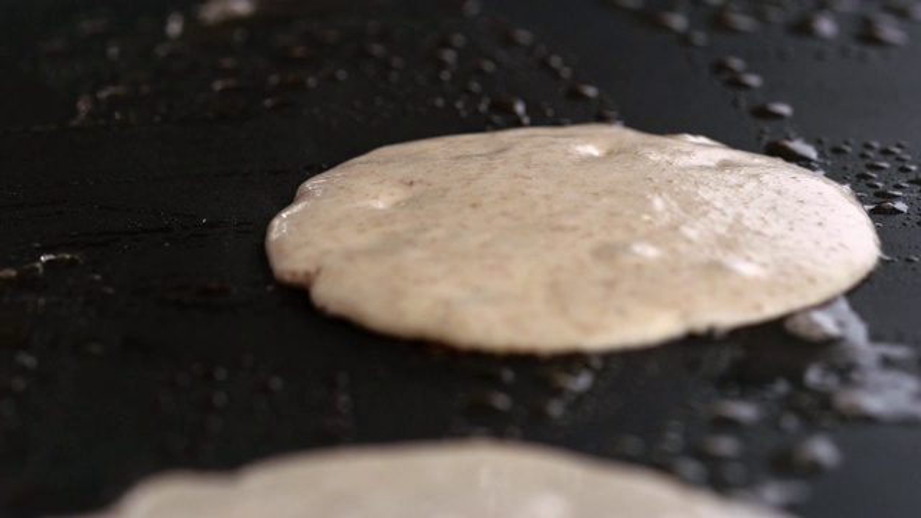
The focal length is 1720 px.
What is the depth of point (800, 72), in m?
0.386
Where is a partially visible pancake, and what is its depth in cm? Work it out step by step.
Position in the image: (569, 238)
Edge pixels: (266, 242), (875, 238)
Apparent span = √((875 - 266)² + (242 - 238)²) = 609 px
Real span ≈ 10.8 cm
Distance = focal length × real span / apparent span = 1720 × 10.8 / 609 = 30.5 cm
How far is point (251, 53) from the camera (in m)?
0.396
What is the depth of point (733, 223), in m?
0.309
